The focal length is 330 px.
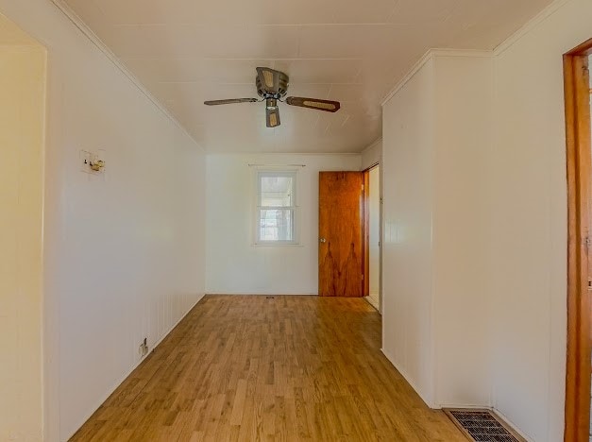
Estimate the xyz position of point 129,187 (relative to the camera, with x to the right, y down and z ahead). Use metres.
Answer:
(-1.36, -0.27, 2.67)

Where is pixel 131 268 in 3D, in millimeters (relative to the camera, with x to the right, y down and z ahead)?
(-1361, 395, 2709)

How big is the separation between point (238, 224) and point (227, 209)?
332 millimetres

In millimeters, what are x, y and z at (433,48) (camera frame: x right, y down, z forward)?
(934, -1167, 2215)

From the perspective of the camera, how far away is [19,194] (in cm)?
164

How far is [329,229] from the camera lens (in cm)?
559

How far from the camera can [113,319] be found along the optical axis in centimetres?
238

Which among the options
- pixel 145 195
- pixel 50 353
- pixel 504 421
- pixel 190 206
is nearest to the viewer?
pixel 50 353

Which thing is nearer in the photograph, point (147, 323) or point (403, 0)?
point (403, 0)

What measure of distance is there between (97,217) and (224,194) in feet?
11.8

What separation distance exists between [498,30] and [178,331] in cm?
392

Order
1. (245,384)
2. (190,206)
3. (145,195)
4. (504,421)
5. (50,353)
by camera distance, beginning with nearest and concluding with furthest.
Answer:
(50,353)
(504,421)
(245,384)
(145,195)
(190,206)

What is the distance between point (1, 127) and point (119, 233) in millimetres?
1019

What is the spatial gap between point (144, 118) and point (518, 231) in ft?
10.1

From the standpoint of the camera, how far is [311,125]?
3.99 meters

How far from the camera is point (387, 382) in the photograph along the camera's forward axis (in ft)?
8.41

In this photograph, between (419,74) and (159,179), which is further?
(159,179)

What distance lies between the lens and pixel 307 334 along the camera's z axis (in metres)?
3.67

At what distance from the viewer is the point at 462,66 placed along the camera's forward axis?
225 centimetres

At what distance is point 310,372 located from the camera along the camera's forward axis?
274cm

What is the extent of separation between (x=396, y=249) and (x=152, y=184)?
2383 mm

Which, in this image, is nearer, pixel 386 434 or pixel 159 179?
pixel 386 434

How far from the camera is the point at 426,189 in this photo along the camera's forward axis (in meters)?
2.33
